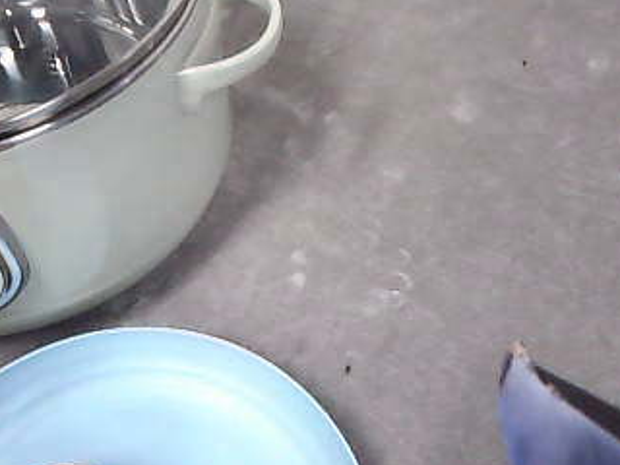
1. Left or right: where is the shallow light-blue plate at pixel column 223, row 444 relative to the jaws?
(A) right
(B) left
(A)
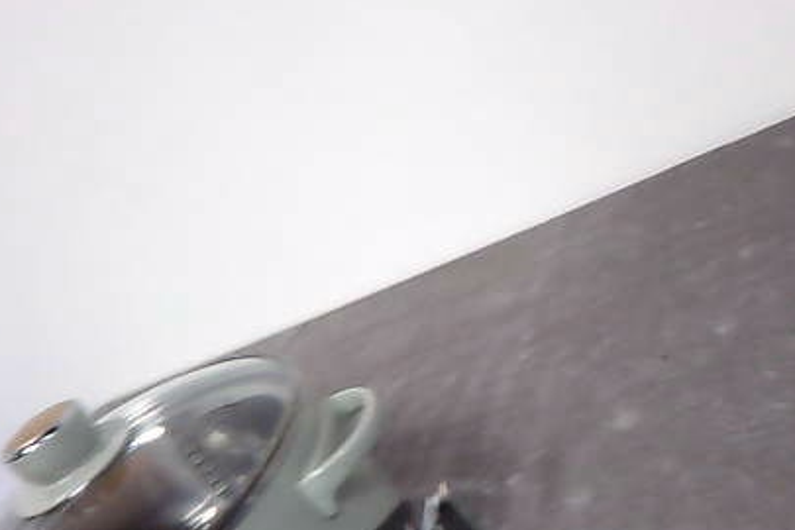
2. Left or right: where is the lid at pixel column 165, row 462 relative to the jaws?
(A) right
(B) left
(B)
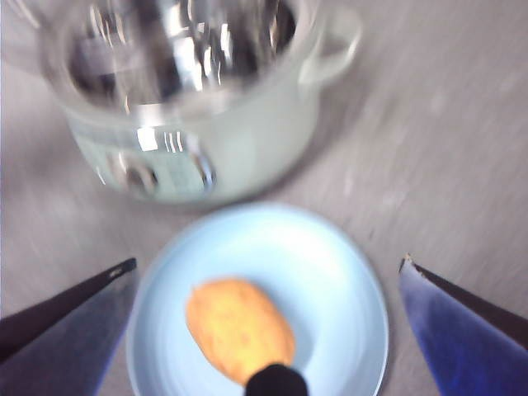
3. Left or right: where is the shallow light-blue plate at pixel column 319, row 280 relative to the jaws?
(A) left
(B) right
(B)
